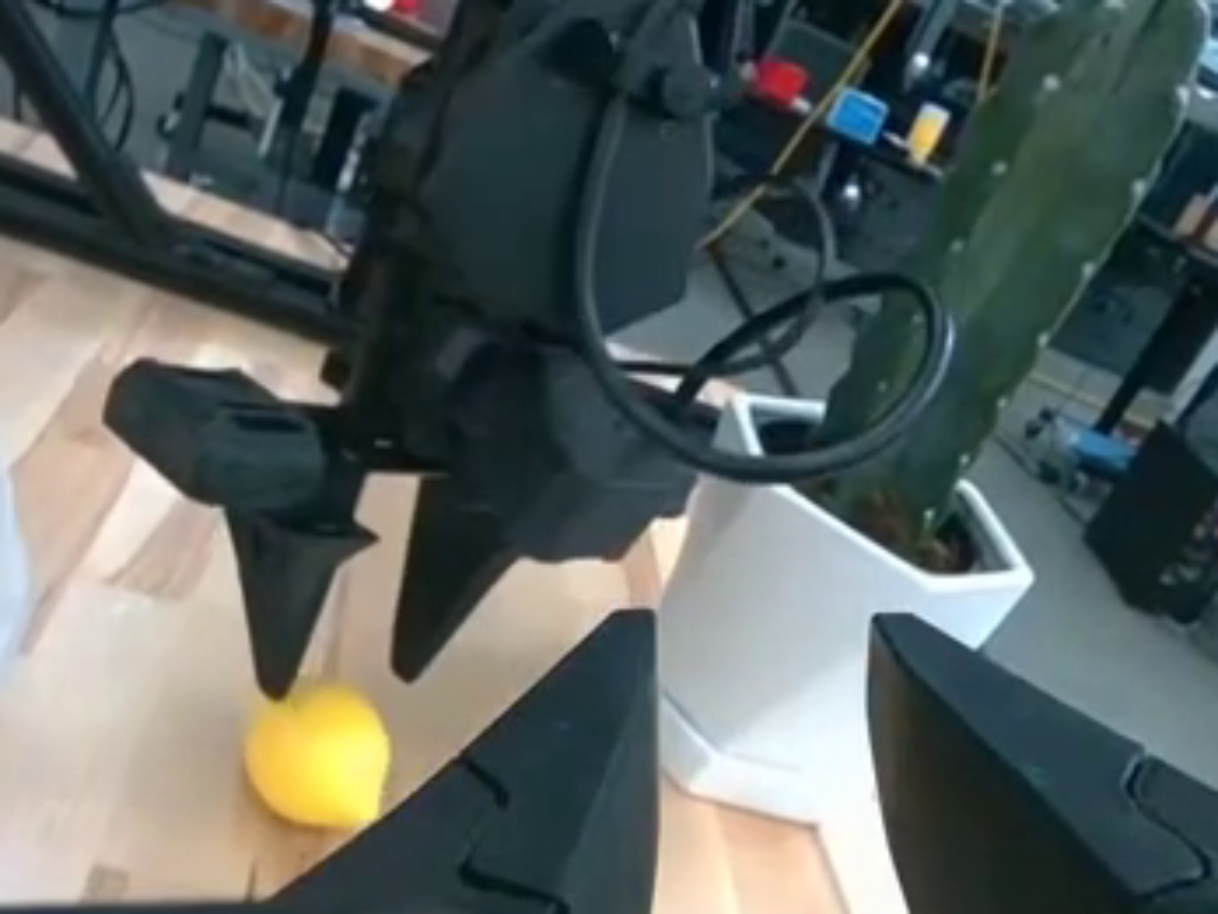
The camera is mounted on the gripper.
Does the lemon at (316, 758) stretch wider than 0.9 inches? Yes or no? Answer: yes
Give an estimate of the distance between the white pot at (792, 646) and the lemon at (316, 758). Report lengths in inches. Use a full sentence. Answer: The white pot at (792, 646) and the lemon at (316, 758) sit about 7.2 inches from each other.
